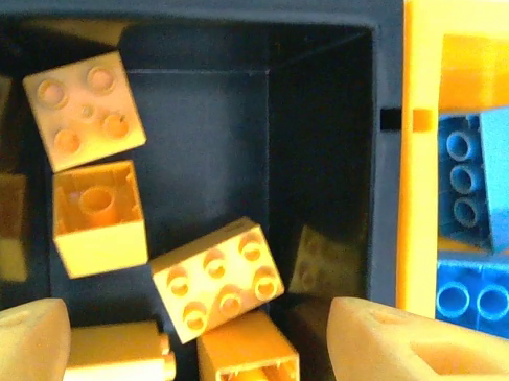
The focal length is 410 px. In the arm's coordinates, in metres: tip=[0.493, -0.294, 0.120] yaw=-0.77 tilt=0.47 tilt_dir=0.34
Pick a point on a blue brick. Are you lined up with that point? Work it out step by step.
Blue brick: pixel (483, 214)
Going straight down, the gripper lands at: (150, 238)
Gap right in the picture ≈ 0.146 m
Gap up in the picture ≈ 0.009 m
Picture right, in the arm's axes = (cos(yaw), sin(yaw)) = (cos(-0.77), sin(-0.77)) = (0.718, -0.696)
Picture up, in the arm's axes = (-sin(yaw), cos(yaw)) = (0.696, 0.718)
Move = gap right · picture right + gap up · picture up = 0.146 · (0.718, -0.696) + 0.009 · (0.696, 0.718) = (0.111, -0.095) m
Goal = tip + move = (0.493, -0.294) + (0.111, -0.095) = (0.604, -0.389) m
Length of the move = √(0.111² + (-0.095)²) = 0.146 m
Lined up (within 0.02 m)? 0.146 ≥ 0.02, so no
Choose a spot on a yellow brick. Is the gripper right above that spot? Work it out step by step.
Yellow brick: pixel (223, 275)
Going straight down, the gripper lands at: (150, 238)
Gap right in the picture ≈ 0.026 m
Gap up in the picture ≈ -0.011 m
Picture right, in the arm's axes = (cos(yaw), sin(yaw)) = (cos(-0.77), sin(-0.77)) = (0.718, -0.696)
Picture up, in the arm's axes = (-sin(yaw), cos(yaw)) = (0.696, 0.718)
Move = gap right · picture right + gap up · picture up = 0.026 · (0.718, -0.696) + (-0.011) · (0.696, 0.718) = (0.011, -0.026) m
Goal = tip + move = (0.493, -0.294) + (0.011, -0.026) = (0.504, -0.320) m
Length of the move = √(0.011² + (-0.026)²) = 0.028 m
Lined up (within 0.02 m)? 0.028 ≥ 0.02, so no
